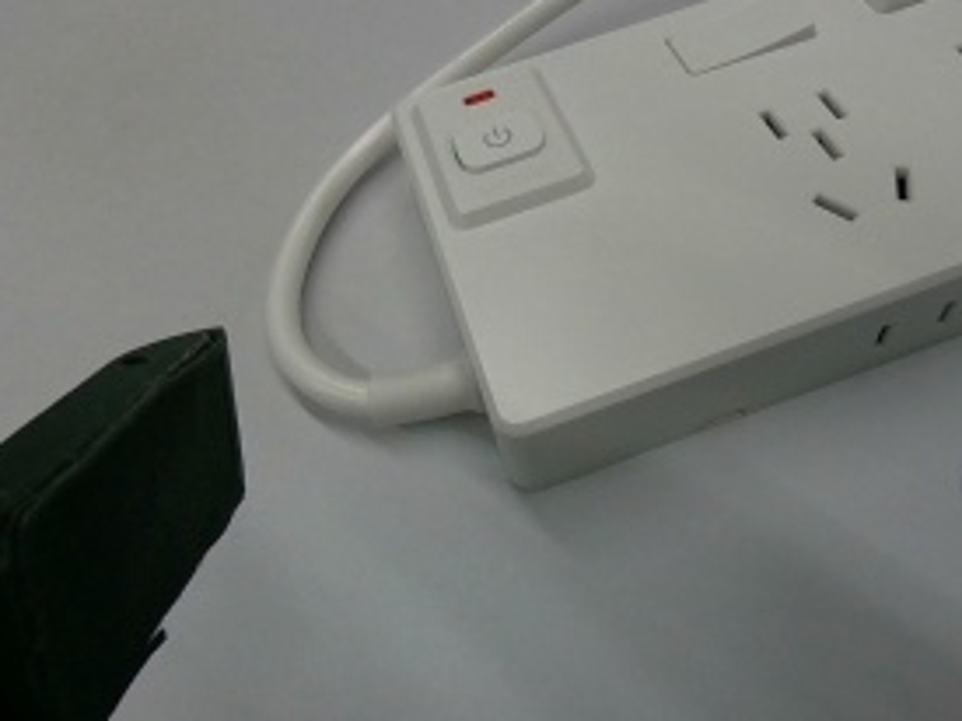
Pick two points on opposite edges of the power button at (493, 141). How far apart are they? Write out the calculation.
Real span ≈ 1.8 cm
Edge pixels: (456, 154), (539, 127)
Apparent span = √((539 − 456)² + (154 − 127)²) = 87 px
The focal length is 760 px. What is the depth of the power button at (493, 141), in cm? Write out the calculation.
Depth = focal length × real span / apparent span = 760 × 1.8 / 87 = 15.7 cm
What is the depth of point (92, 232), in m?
0.19
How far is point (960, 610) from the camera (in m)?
0.12
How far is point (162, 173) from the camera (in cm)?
19.9
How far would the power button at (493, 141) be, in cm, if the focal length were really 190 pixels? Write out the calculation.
Depth = focal length × real span / apparent span = 190 × 1.8 / 87 = 3.9 cm
